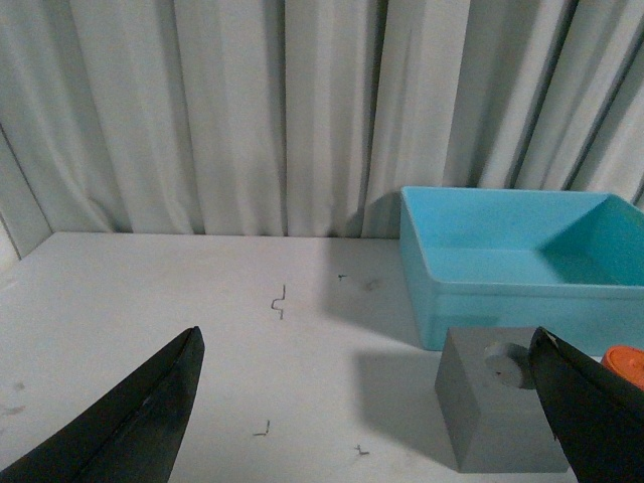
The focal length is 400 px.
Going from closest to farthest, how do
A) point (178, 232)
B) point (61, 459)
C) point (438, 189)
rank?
point (61, 459) < point (438, 189) < point (178, 232)

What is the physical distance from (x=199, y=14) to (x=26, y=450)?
487 mm

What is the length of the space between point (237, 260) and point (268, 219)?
8.6 cm

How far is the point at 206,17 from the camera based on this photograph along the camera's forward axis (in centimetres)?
48.0

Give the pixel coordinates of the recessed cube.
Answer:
[498, 413]

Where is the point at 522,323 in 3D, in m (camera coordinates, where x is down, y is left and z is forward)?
(0.079, -0.209, 0.415)

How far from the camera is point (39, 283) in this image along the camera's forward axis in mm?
544

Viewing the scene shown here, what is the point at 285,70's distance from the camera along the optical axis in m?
0.529

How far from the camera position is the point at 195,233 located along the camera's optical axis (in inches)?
26.27

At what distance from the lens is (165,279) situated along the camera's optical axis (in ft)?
1.830

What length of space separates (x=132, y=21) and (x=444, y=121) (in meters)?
0.416

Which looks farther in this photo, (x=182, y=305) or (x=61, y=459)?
(x=182, y=305)

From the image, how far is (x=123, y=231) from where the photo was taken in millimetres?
672

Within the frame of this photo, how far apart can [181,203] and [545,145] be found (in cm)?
54.9

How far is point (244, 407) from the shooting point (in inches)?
15.27

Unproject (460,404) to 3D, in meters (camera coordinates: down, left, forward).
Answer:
(0.129, -0.115, 0.330)

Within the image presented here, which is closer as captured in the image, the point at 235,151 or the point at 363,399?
the point at 363,399

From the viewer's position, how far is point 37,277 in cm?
55.7
